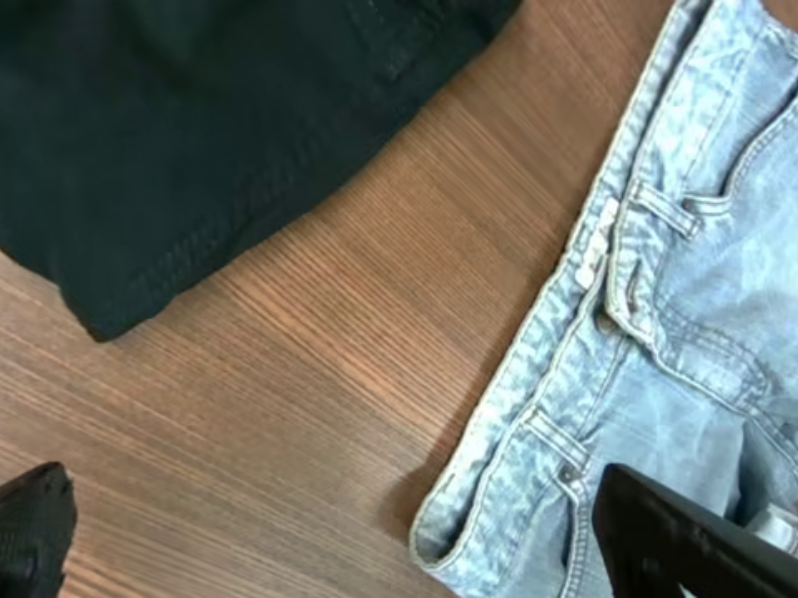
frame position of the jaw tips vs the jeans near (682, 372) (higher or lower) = Lower.
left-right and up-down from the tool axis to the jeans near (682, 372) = 200 mm right, 103 mm down.
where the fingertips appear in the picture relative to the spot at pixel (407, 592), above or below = Above.
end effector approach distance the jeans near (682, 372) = 192 mm.
